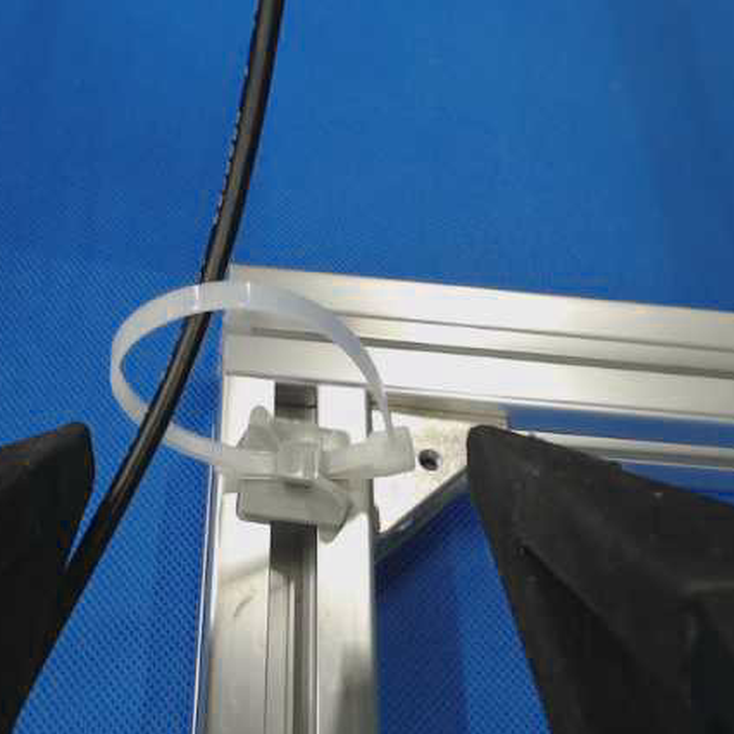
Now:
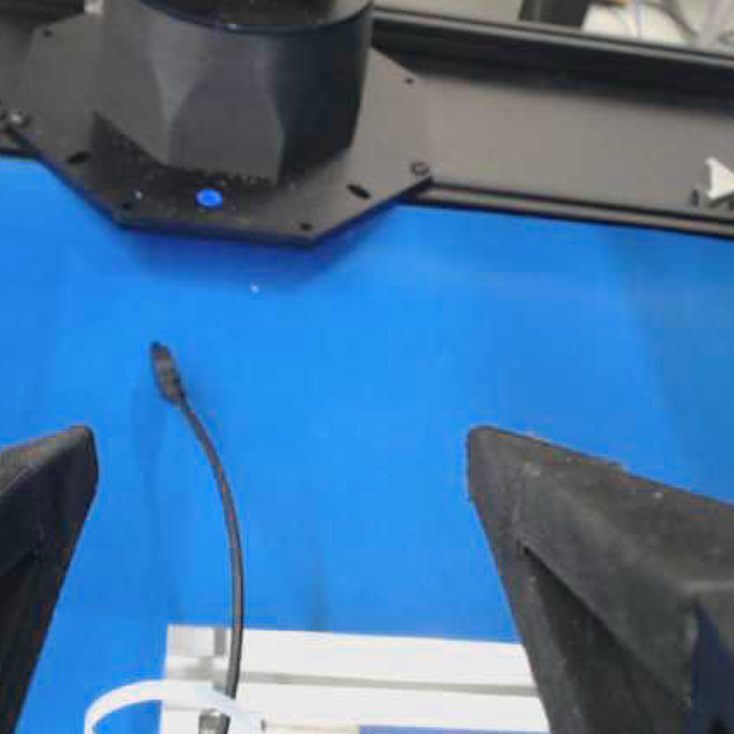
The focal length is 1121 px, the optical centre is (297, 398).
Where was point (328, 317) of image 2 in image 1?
out of view
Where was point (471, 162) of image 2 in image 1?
out of view
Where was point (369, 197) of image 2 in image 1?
out of view
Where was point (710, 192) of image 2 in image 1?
out of view
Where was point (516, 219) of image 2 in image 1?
out of view
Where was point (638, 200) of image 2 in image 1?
out of view
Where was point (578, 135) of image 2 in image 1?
out of view
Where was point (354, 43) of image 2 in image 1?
out of view
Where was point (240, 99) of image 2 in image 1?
out of view
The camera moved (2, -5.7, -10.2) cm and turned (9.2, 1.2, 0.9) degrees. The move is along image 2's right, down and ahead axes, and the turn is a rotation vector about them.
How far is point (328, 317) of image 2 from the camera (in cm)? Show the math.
Match in image 1: out of view, so can't triangulate
Estimated depth ~ 49.0 cm
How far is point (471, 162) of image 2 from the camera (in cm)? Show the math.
Match in image 1: out of view, so can't triangulate
Estimated depth ~ 58.3 cm
